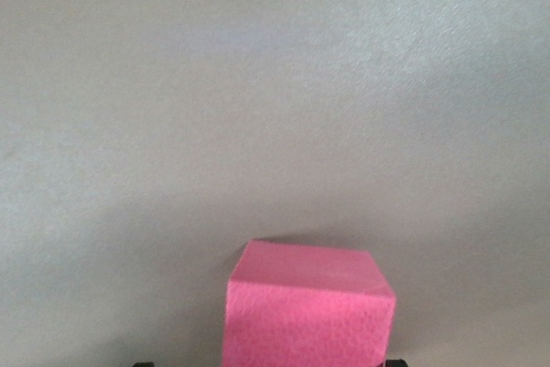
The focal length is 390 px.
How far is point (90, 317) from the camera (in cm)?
19.7
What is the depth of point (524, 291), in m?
0.19
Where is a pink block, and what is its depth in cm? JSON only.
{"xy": [309, 310], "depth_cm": 13.2}
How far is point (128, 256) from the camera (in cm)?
19.1
